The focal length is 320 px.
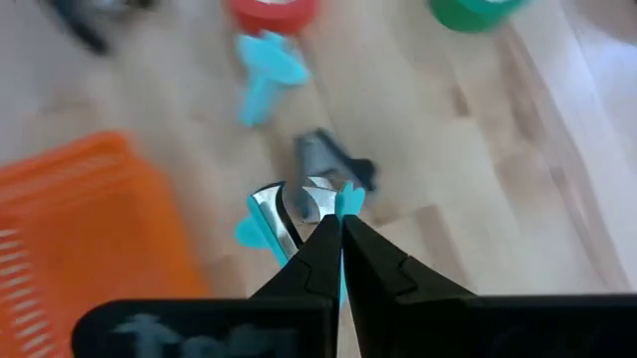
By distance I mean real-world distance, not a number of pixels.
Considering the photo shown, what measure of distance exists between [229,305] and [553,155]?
0.842 ft

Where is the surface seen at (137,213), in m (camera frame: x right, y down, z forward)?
(-0.112, 0.021, 0.199)

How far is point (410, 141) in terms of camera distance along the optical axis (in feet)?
0.705

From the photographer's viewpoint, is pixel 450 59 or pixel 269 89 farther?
pixel 450 59

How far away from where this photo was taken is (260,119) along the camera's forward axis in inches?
7.84

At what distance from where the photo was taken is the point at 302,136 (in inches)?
8.15

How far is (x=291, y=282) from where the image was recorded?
0.064 metres

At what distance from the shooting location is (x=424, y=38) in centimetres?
21.4

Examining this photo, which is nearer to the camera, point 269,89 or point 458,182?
point 269,89

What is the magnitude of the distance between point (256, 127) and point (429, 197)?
0.122 metres

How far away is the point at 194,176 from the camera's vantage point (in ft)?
0.667

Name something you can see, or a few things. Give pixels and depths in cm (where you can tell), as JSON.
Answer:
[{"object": "teal wing", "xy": [347, 199]}, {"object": "teal staple remover", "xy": [279, 215], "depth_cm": 14.0}]

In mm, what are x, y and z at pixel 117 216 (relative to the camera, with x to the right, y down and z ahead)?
(-123, 22, 197)

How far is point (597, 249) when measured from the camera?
0.727 feet

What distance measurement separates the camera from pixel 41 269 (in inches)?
7.62

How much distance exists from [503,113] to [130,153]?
22.9 cm

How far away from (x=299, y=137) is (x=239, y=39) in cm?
7.4
